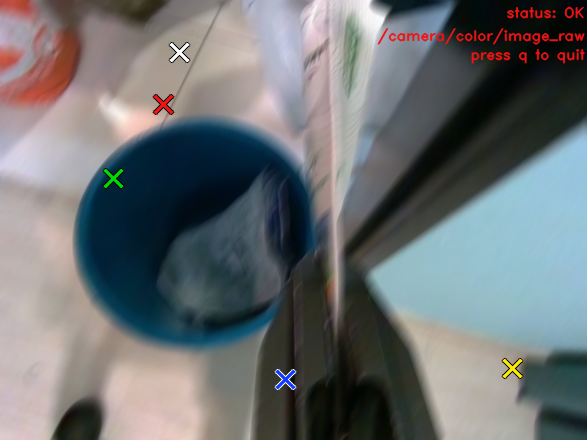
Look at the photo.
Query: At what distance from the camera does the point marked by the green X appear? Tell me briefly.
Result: Close to 18.9 in.
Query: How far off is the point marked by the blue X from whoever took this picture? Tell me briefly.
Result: Around 2.6 in.
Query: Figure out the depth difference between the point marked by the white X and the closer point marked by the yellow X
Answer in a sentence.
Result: The point marked by the white X is farther by 7.2 in.
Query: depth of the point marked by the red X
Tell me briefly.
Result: 33.8 in from the camera.
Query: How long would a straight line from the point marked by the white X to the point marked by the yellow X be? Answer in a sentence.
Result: I'd say 39.9 in.
